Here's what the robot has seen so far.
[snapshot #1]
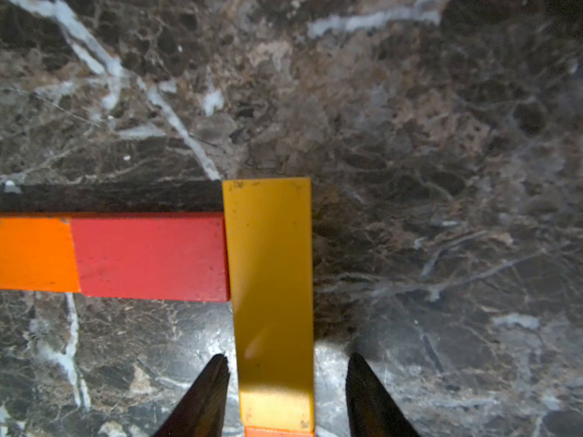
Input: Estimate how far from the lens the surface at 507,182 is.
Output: 87 millimetres
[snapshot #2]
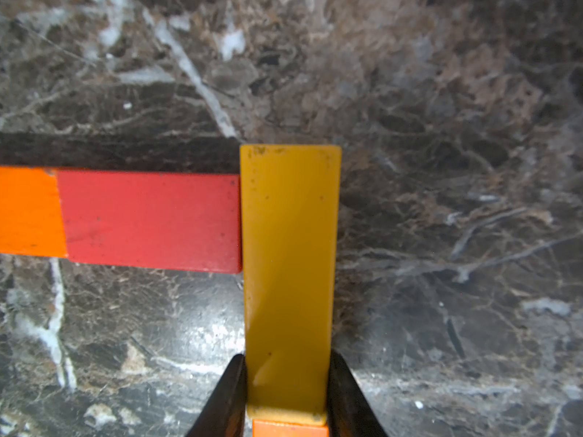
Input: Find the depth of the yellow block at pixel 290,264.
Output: 76 millimetres
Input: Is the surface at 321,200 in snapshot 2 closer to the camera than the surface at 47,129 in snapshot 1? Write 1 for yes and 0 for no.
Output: 1
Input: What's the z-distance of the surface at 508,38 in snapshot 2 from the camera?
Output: 75 millimetres
